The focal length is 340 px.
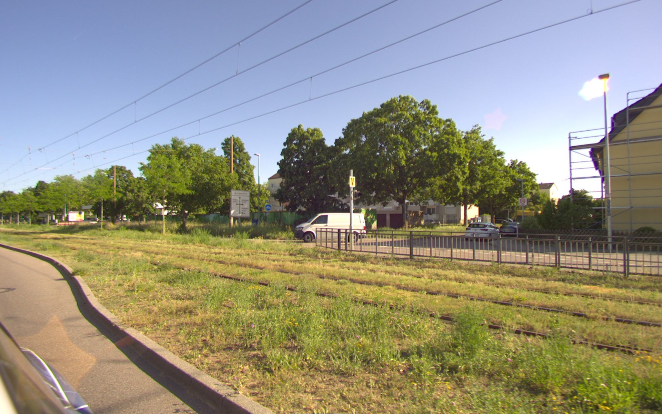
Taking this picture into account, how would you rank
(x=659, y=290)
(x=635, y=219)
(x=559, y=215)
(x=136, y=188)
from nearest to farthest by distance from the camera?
(x=659, y=290) → (x=559, y=215) → (x=635, y=219) → (x=136, y=188)

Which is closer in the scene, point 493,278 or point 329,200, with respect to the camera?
point 493,278

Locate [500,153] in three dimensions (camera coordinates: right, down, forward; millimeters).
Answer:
(22450, -6496, 44137)

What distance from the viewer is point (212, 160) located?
39.5 meters

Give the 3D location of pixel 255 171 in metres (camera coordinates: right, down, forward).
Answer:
(-9.73, -4.64, 47.43)

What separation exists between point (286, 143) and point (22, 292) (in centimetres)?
3008

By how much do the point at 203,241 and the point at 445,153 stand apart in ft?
76.1

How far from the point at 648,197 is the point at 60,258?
3263 cm

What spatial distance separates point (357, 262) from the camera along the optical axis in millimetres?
12451

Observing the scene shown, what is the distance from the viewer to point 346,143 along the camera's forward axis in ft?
110

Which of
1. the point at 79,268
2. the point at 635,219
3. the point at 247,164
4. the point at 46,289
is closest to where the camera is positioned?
the point at 46,289

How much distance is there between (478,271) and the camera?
32.7 feet

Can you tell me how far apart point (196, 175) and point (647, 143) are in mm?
40779

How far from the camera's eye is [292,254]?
15.0m

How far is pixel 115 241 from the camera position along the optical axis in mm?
27849

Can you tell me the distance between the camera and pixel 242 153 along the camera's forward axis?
153 ft

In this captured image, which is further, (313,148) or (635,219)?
(313,148)

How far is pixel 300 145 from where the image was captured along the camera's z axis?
36.4 m

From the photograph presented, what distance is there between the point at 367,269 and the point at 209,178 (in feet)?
104

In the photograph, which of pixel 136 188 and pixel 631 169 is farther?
pixel 136 188

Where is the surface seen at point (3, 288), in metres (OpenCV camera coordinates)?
(-8.05, 2.01, 8.58)

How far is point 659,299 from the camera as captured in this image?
640 centimetres

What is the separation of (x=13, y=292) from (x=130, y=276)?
240cm
